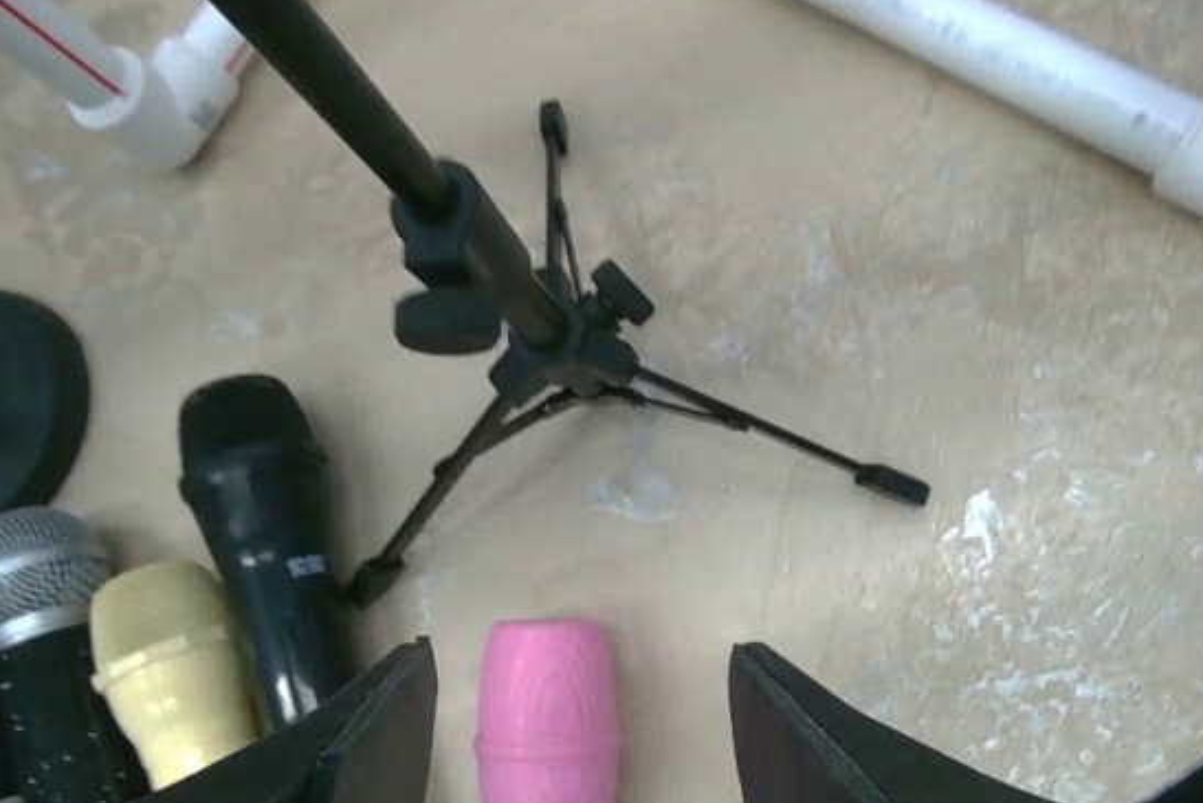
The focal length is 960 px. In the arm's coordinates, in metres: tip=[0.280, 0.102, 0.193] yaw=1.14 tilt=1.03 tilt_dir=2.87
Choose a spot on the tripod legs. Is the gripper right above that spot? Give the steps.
Tripod legs: at (616, 381)
Spot straight below the gripper: (725, 677)
Gap right in the picture ≈ -0.022 m
Gap up in the picture ≈ 0.087 m
Picture right, in the arm's axes = (cos(yaw), sin(yaw)) = (cos(1.14), sin(1.14)) = (0.418, 0.909)
Picture up, in the arm's axes = (-sin(yaw), cos(yaw)) = (-0.909, 0.418)
Move = gap right · picture right + gap up · picture up = -0.022 · (0.418, 0.909) + 0.087 · (-0.909, 0.418) = (-0.088, 0.016) m
Goal = tip + move = (0.280, 0.102) + (-0.088, 0.016) = (0.192, 0.118) m
Distance to move = √((-0.088)² + 0.016²) = 0.089 m
Lined up (within 0.02 m)? 0.089 ≥ 0.02, so no
